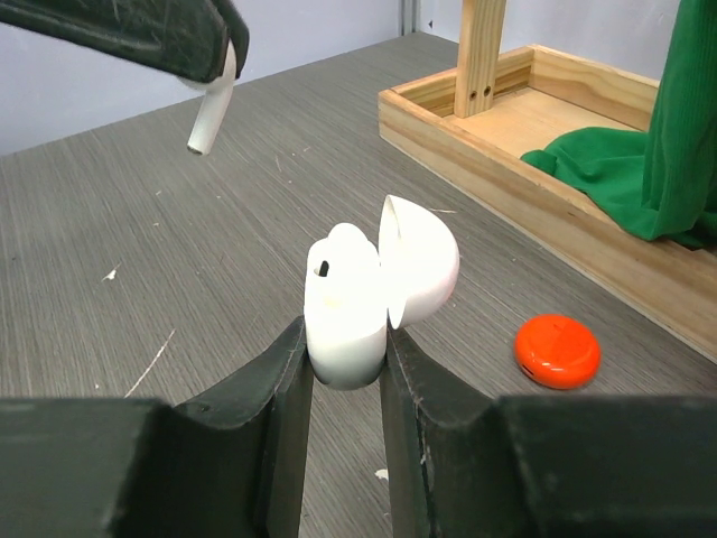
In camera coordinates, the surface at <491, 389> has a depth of 10.5 in.
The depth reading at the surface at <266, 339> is 12.1 in.
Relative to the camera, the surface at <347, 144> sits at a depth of 19.6 in.
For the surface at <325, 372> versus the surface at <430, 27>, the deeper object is the surface at <430, 27>.
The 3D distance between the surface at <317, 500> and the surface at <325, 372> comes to 6.0 in.
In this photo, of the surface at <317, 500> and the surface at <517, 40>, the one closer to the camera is the surface at <317, 500>.
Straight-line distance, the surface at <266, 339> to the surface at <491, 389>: 6.0 in.
